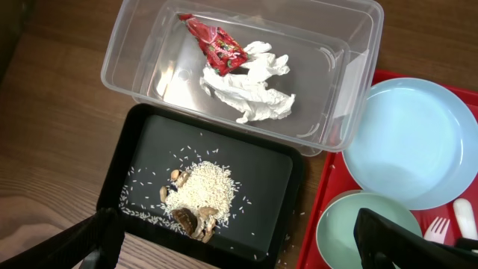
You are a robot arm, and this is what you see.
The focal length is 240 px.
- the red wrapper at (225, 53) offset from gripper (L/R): Left by 2.2 centimetres.
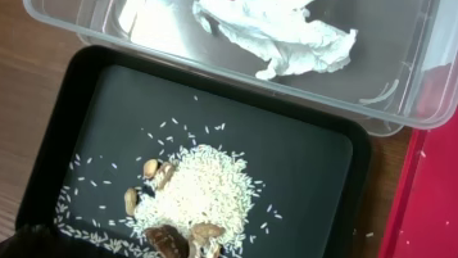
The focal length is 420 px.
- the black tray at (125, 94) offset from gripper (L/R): Left by 12.8 centimetres.
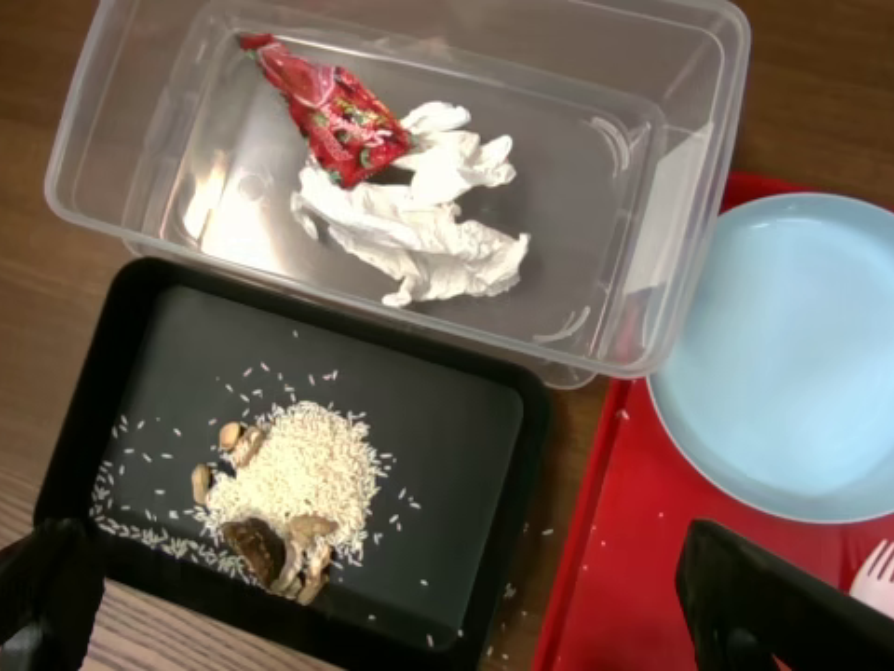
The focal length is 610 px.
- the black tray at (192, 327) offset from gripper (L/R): Left by 12.8 centimetres.
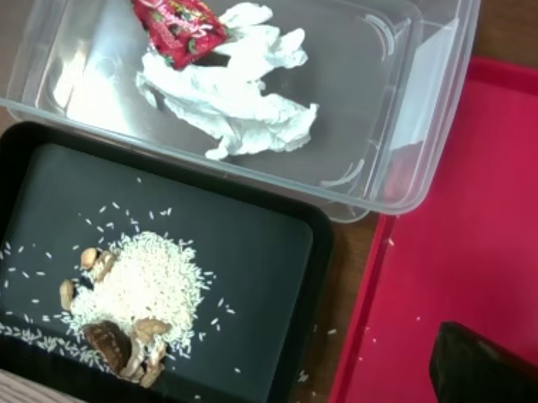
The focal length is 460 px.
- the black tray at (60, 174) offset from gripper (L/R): Left by 12.8 centimetres.
